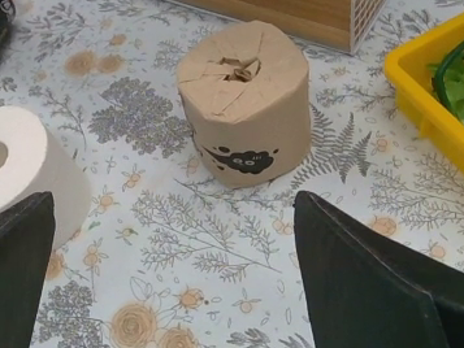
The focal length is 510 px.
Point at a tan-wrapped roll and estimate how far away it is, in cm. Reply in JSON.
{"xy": [244, 79], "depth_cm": 41.8}
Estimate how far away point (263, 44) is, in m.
0.42
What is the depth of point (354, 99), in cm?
50.2
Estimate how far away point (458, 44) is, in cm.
42.0
